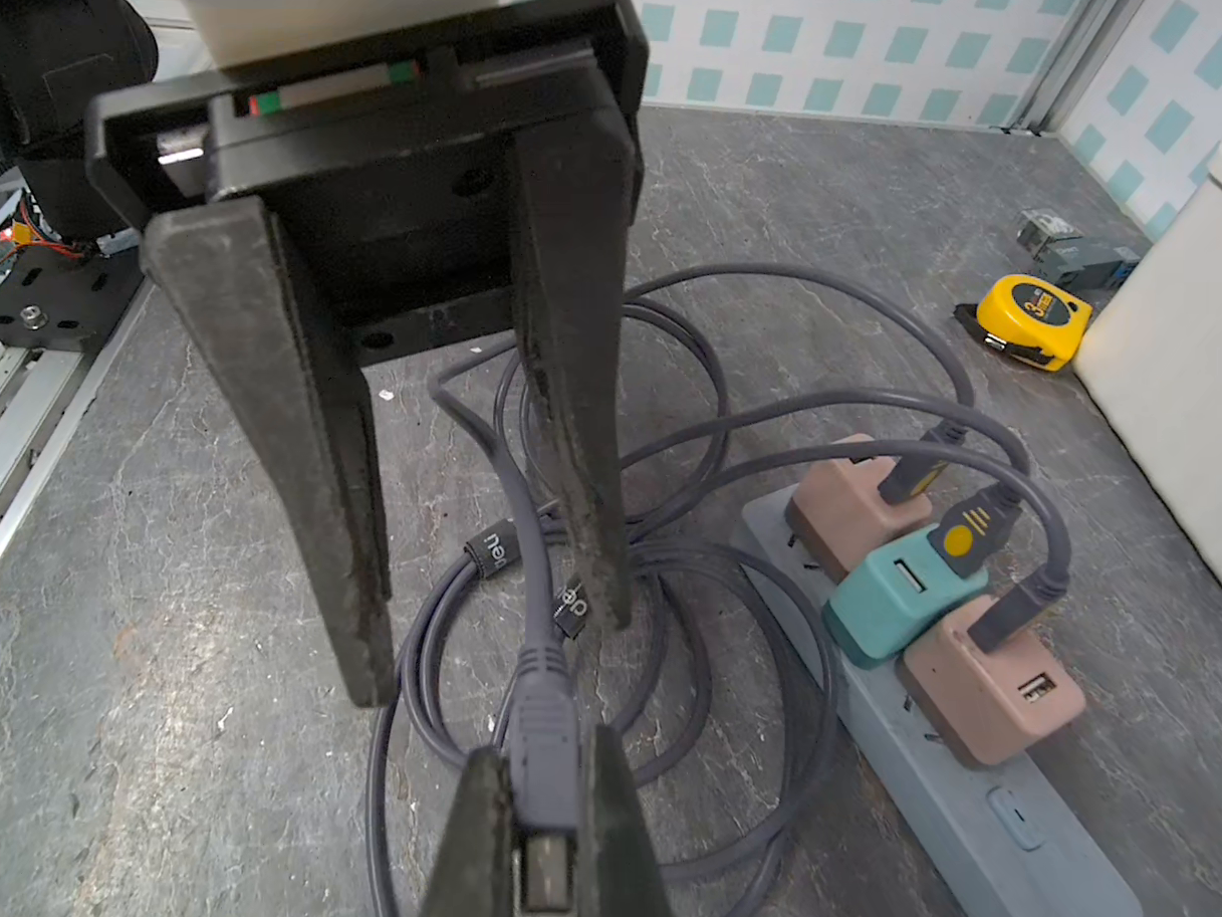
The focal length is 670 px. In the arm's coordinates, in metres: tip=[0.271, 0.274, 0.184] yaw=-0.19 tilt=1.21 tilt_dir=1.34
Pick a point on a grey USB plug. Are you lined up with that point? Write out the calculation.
Grey USB plug: at (542, 825)
Spot straight below the gripper: (531, 801)
Error right in the picture ≈ 0.000 m
Error up in the picture ≈ -0.005 m
Picture right, in the arm's axes = (cos(yaw), sin(yaw)) = (cos(-0.19), sin(-0.19)) = (0.982, -0.189)
Picture up, in the arm's axes = (-sin(yaw), cos(yaw)) = (0.189, 0.982)
Move = error right * picture right + error up * picture up = 0.000 * (0.982, -0.189) + (-0.005) * (0.189, 0.982) = (-0.001, -0.005) m
New position = tip + move = (0.271, 0.274) + (-0.001, -0.005) = (0.270, 0.269) m
Distance to move = sqrt((-0.001)^2 + (-0.005)^2) = 0.005 m
Lined up (within 0.02 m)? 0.005 < 0.02, so yes
